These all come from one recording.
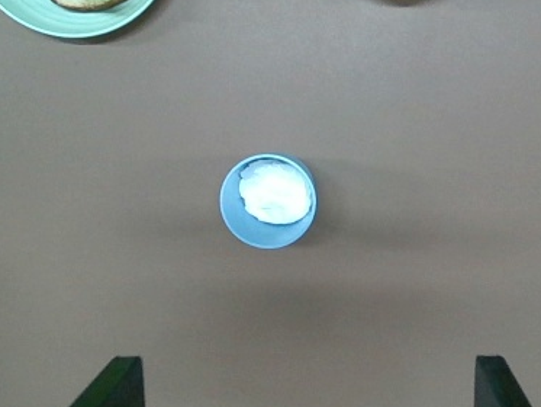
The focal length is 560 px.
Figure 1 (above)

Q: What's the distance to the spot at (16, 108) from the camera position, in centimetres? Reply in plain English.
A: Around 59.3 centimetres.
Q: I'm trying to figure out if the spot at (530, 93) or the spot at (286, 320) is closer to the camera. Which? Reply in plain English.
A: The spot at (530, 93), it seems.
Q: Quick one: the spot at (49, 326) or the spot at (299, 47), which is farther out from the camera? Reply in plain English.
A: The spot at (49, 326), it's more distant.
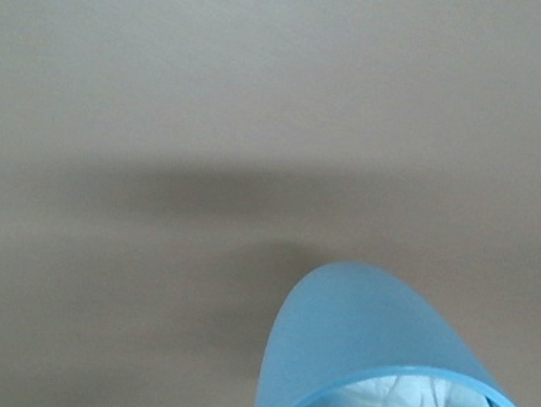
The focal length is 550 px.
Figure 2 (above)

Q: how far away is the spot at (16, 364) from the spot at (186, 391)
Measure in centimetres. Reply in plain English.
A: Roughly 11.2 centimetres.
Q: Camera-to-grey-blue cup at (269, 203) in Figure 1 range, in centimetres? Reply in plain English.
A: About 57.1 centimetres.
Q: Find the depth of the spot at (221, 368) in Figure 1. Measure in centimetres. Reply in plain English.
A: I'd say 62.3 centimetres.
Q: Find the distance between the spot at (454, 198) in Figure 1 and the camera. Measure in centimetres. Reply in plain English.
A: It's about 55.3 centimetres away.
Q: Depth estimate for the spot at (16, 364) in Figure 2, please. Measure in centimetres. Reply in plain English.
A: The depth is 35.3 centimetres.
